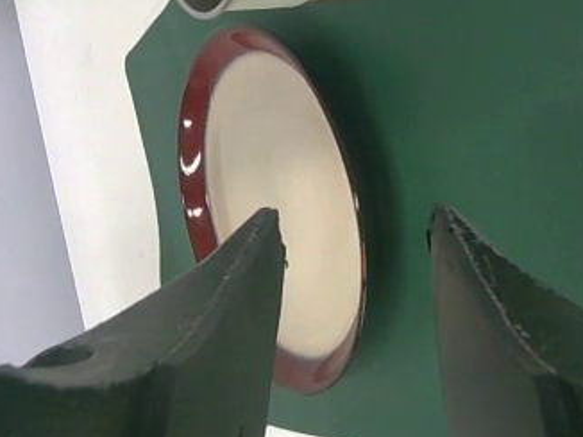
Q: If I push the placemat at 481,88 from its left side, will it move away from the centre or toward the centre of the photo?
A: Away from the centre.
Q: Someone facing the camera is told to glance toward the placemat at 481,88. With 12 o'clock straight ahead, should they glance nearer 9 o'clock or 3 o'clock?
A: 9 o'clock.
